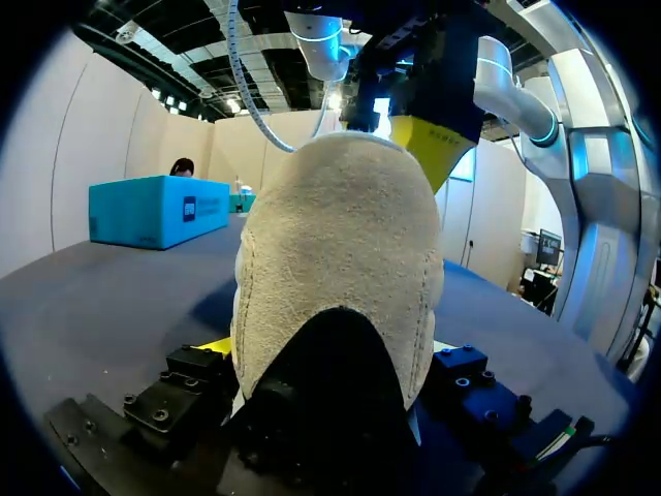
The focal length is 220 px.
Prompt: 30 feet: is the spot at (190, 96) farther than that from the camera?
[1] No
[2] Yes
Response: [1] No

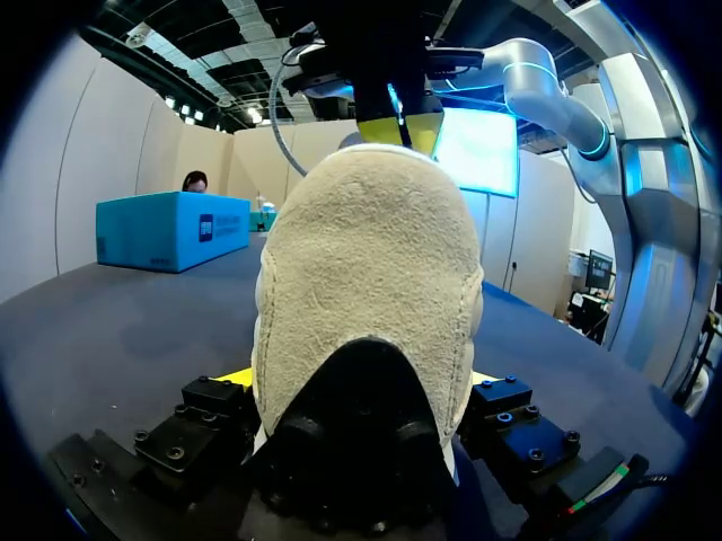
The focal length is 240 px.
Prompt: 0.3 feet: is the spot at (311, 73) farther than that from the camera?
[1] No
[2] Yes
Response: [2] Yes

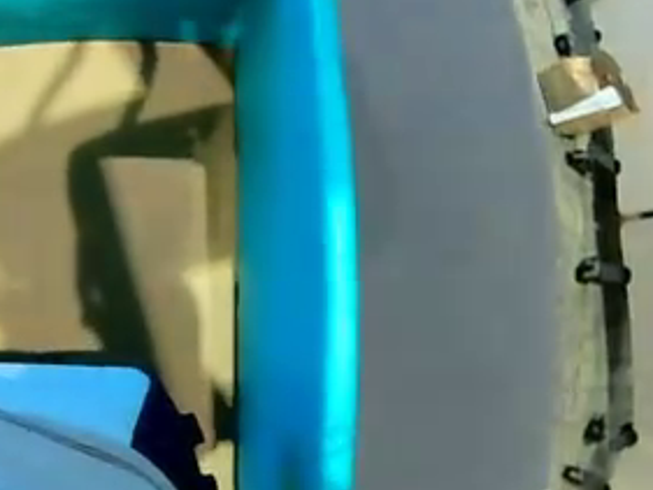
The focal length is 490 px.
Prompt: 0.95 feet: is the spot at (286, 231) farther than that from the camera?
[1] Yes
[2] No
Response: [2] No

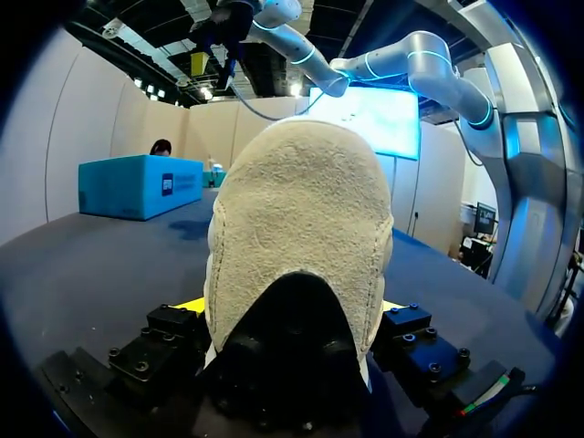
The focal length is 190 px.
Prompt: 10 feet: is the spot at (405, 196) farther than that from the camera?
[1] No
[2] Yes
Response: [1] No

